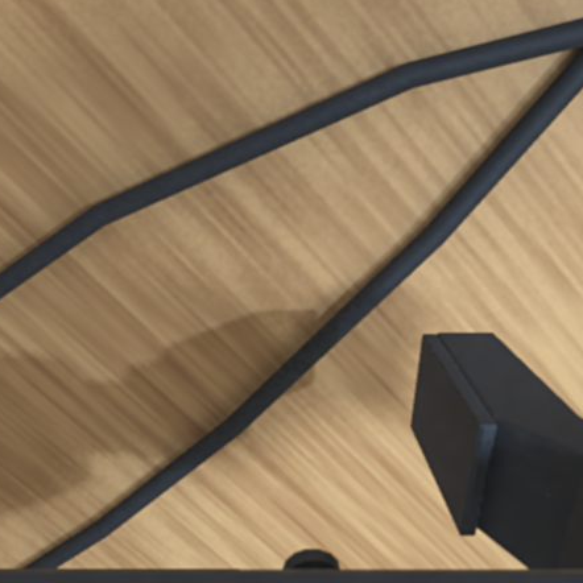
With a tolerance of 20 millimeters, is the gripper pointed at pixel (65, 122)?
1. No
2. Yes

1. No

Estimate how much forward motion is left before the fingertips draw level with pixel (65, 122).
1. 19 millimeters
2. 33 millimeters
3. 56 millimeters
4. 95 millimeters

2. 33 millimeters

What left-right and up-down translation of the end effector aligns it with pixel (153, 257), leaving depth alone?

6 millimeters to the left and 10 millimeters up

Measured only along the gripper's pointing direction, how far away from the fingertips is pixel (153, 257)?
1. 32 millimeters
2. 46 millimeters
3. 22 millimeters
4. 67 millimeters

1. 32 millimeters

